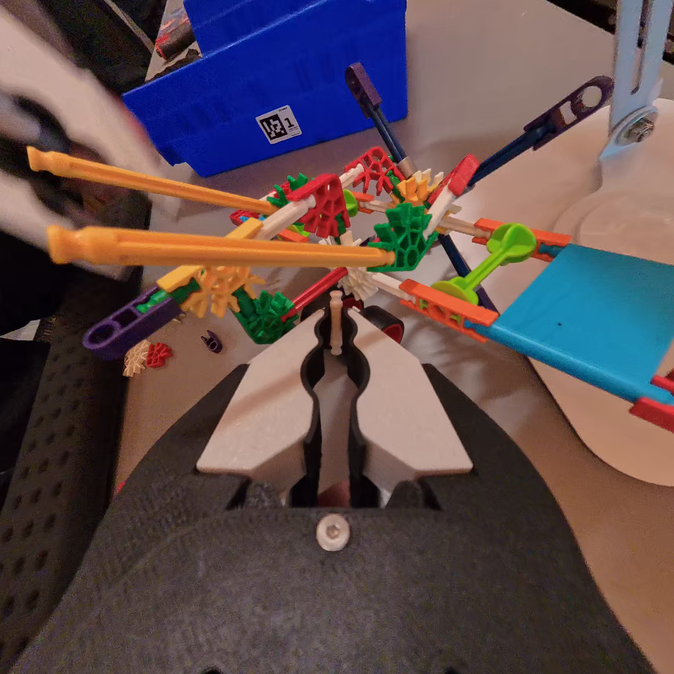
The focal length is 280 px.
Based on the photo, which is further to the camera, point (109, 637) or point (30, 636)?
point (30, 636)

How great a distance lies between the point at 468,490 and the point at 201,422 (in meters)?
0.065

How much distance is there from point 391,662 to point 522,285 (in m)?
0.194

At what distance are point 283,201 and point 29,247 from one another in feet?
1.097

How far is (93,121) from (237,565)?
18.1cm

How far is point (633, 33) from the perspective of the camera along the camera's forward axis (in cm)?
13.4

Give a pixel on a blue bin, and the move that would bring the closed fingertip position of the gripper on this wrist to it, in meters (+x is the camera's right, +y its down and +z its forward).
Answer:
(273, 91), offset (-0.059, -0.211, 0.108)

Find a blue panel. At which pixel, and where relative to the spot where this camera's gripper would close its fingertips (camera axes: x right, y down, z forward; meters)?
(583,321), offset (0.071, 0.010, -0.071)

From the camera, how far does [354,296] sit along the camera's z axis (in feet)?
0.544

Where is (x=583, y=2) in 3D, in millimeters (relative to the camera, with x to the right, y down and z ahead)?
(235, -319, 270)

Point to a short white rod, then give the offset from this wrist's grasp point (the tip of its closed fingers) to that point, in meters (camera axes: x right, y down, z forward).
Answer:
(335, 330), offset (-0.001, 0.012, -0.020)

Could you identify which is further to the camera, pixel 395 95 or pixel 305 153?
pixel 305 153

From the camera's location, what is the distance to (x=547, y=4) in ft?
0.927

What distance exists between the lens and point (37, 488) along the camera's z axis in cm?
21.9

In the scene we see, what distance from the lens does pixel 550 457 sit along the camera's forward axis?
142 mm

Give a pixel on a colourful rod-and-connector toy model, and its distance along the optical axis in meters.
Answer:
[404, 233], 0.104 meters

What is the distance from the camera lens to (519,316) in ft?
0.289

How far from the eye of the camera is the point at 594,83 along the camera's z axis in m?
0.114

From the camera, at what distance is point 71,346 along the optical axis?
0.914ft

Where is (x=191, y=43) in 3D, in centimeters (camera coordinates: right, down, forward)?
(-32.5, -65.5, 63.1)

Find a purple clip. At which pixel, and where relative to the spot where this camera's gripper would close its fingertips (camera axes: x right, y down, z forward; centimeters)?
(211, 342), offset (-11.0, 2.0, 9.3)
